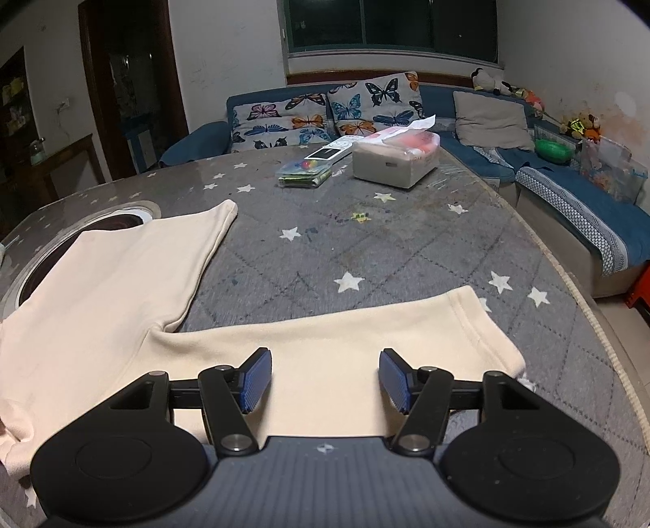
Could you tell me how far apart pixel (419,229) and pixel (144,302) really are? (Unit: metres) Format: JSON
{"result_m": 0.267}
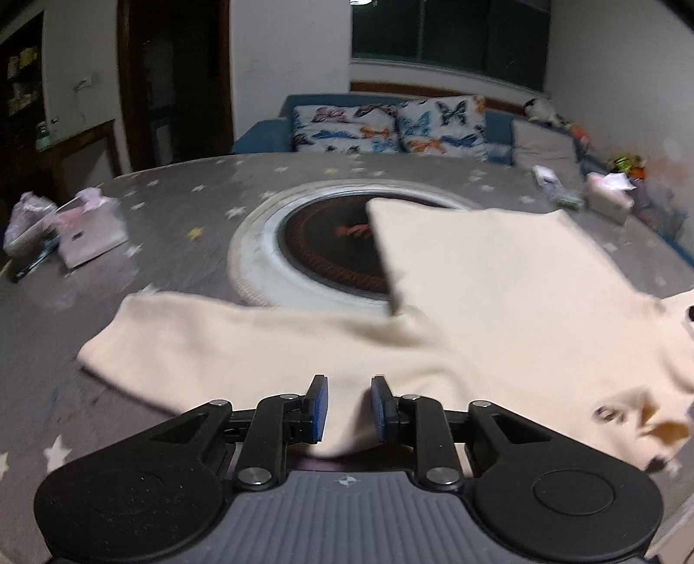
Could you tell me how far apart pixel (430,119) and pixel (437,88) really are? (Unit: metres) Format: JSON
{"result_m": 0.723}
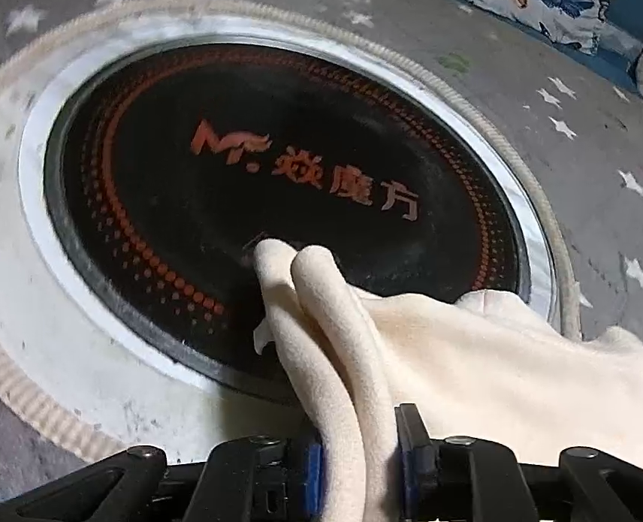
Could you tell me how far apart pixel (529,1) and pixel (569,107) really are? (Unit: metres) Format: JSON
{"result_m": 1.524}
